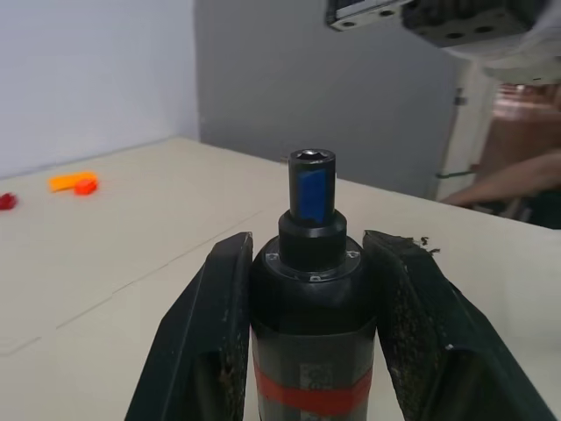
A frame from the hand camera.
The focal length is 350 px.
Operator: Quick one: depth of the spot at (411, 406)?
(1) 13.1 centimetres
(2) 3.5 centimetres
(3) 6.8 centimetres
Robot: (3) 6.8 centimetres
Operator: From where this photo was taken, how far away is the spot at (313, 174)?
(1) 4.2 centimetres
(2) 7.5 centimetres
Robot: (2) 7.5 centimetres
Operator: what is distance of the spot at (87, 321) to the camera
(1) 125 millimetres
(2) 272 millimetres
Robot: (2) 272 millimetres
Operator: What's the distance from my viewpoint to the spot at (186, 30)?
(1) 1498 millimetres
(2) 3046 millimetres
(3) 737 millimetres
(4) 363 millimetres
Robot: (3) 737 millimetres
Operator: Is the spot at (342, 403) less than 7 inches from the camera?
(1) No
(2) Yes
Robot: (2) Yes
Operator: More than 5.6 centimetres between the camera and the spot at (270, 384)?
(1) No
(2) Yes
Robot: (2) Yes
